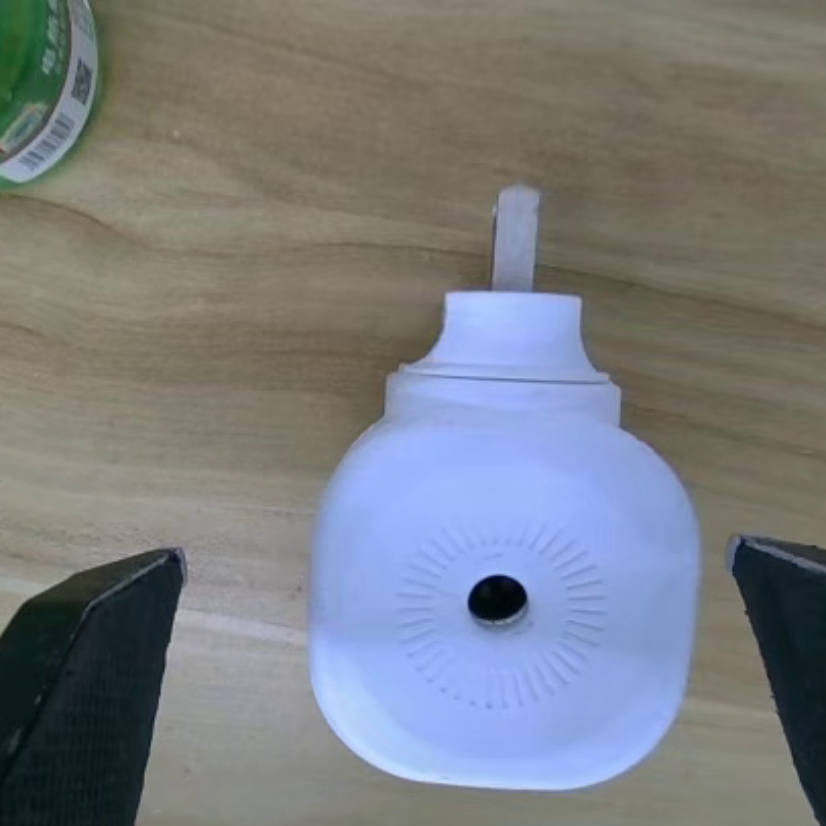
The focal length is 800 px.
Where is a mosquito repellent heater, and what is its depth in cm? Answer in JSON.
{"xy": [503, 597], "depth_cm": 10.0}
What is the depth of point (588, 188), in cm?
13.9
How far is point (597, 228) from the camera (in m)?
0.14
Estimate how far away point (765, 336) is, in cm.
14.1
